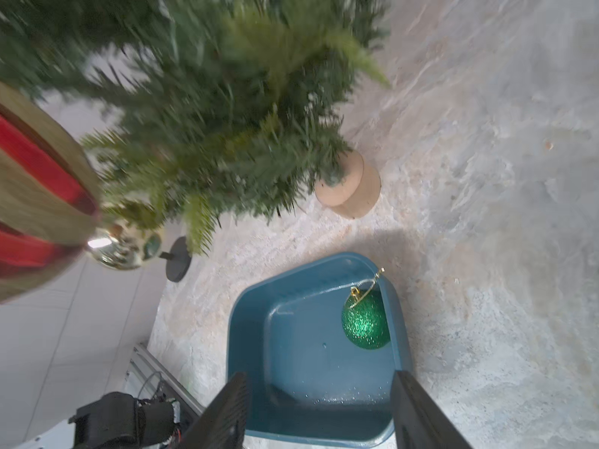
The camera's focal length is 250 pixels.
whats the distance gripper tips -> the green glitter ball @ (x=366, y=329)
17.4 cm
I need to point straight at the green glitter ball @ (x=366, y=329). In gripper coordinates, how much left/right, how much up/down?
right: 4.7 cm; down: 10.6 cm
